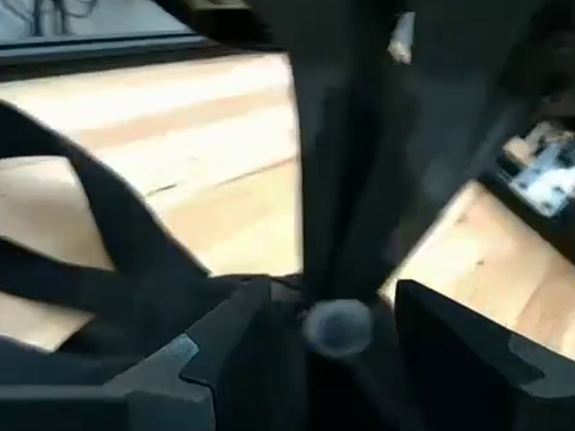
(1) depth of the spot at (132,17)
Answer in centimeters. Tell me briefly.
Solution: Somewhere near 216.7 centimeters.
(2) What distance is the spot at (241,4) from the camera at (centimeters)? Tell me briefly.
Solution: Somewhere near 14.5 centimeters.
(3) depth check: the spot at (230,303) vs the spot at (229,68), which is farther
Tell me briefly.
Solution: The spot at (229,68) is further.
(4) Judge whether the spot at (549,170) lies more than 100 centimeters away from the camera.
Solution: no
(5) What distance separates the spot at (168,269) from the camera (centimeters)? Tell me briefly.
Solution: About 24.9 centimeters.
